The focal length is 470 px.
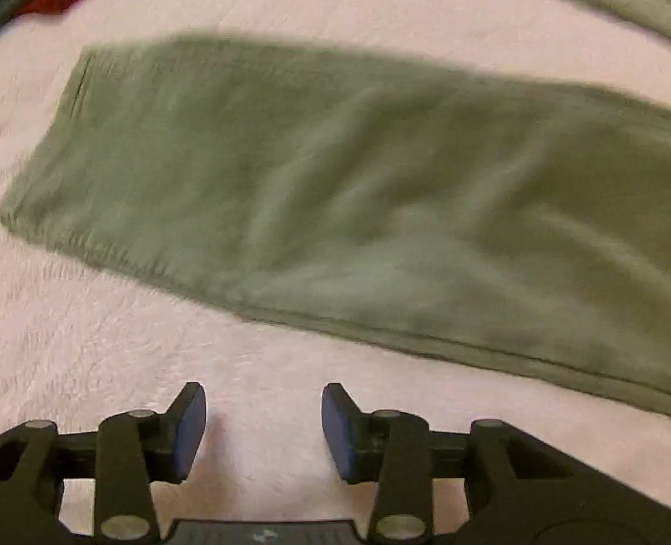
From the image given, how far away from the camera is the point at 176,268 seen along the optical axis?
0.731 feet

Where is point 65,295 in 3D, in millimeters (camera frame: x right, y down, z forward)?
(-146, 12, 225)

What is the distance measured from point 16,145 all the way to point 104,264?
0.504 feet

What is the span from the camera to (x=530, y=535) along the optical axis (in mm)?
57

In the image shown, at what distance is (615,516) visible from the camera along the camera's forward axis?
58 mm

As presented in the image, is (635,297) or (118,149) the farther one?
(118,149)

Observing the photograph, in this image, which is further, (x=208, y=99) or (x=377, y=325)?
(x=208, y=99)

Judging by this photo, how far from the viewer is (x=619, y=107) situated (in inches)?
8.94

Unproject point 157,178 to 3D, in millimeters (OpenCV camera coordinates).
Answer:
(-98, -53, 245)

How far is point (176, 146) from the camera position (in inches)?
9.87

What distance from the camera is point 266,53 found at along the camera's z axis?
0.847 ft

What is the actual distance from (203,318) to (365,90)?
0.152 m

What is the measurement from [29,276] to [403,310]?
0.212m

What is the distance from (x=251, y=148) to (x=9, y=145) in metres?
0.204

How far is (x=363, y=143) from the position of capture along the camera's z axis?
23.8 cm

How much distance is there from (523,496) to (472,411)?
0.120 meters

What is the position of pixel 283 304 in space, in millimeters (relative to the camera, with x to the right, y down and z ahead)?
(-24, 14, 211)

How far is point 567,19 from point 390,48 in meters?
0.147

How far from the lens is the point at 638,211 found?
21.3 centimetres

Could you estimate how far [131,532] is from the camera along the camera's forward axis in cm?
5.6

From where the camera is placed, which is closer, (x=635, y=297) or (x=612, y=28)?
(x=635, y=297)
